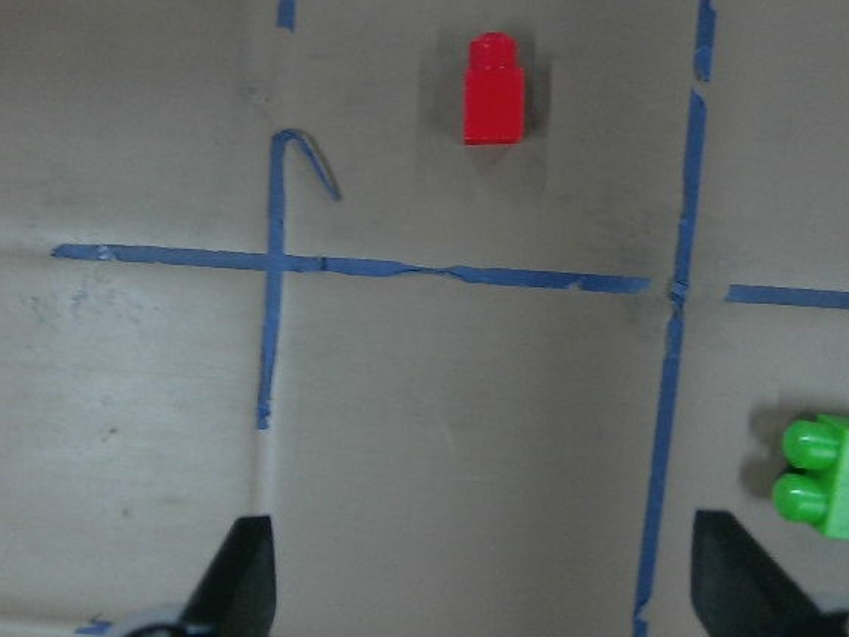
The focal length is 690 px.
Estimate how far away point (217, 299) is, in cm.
41.6
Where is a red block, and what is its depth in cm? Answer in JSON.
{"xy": [492, 77], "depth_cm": 36.5}
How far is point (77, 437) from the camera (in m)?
0.428
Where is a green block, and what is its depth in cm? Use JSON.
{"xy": [845, 495], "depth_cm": 37.8}
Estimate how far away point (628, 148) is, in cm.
39.7
